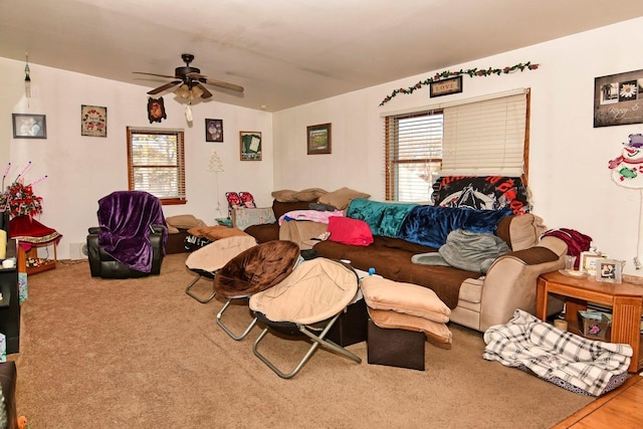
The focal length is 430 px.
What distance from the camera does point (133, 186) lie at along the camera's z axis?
6.63 metres

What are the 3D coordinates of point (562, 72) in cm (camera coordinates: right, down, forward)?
(204, -120, 362)

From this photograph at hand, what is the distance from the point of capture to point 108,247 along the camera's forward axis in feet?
16.4

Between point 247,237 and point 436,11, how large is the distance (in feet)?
8.33

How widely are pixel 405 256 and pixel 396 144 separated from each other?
1942 millimetres

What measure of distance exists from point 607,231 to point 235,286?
294 cm

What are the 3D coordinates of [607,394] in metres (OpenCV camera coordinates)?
(1.61, 1.02, 2.42)

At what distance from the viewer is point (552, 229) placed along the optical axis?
12.4 ft

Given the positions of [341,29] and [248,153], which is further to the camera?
[248,153]

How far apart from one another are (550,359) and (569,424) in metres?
0.68

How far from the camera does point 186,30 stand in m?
3.93

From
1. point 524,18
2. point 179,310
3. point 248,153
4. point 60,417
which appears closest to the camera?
point 60,417

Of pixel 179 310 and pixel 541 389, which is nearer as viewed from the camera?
pixel 541 389

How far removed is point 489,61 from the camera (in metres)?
4.18

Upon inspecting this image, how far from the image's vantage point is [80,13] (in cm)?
377

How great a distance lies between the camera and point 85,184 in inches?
245

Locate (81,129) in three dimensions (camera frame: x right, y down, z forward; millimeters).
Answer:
(-3435, -1224, 6133)

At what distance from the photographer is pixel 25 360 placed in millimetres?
2904

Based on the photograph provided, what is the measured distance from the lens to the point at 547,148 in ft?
12.4

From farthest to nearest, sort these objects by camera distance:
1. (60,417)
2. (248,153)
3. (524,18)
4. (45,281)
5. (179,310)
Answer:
(248,153) → (45,281) → (179,310) → (524,18) → (60,417)

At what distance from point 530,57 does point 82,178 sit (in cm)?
589

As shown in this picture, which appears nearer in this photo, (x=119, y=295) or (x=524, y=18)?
(x=524, y=18)

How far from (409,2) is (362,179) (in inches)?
118
